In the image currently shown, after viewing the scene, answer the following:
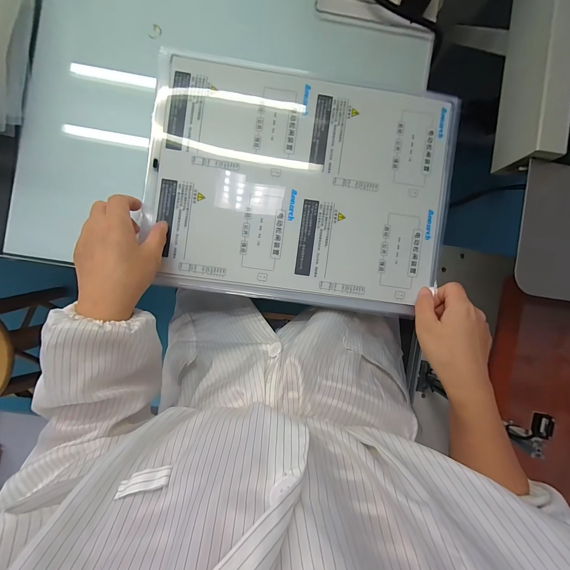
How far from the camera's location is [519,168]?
392 mm

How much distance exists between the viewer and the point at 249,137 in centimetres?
35.7

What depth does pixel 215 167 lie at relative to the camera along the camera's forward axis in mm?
354

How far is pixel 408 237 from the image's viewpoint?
1.202 feet

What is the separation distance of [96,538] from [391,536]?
168 mm

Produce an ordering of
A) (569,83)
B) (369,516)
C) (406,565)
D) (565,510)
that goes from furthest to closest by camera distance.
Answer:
(569,83), (565,510), (369,516), (406,565)

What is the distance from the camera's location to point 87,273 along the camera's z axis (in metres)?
0.28

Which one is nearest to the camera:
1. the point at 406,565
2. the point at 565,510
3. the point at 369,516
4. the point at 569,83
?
the point at 406,565

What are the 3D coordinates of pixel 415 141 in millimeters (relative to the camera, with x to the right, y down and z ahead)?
(171, -188, 366)

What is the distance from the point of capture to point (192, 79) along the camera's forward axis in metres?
0.35

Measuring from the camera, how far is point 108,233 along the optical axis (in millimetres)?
272

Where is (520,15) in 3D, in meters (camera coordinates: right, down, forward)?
(0.347, -0.398, 0.412)

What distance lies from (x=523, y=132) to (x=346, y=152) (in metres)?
0.25

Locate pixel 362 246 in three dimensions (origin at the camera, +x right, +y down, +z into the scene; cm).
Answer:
(10.1, -5.0, 36.4)

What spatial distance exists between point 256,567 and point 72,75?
0.68 m

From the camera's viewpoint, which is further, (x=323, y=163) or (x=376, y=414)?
(x=323, y=163)

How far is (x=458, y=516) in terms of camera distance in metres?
0.17

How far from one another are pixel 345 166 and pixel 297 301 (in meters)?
0.19

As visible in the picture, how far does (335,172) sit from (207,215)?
0.17m

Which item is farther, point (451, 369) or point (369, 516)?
point (451, 369)

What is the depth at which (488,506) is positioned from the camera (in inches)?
6.83

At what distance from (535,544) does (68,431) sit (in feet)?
1.20

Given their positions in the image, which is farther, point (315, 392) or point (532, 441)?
point (532, 441)
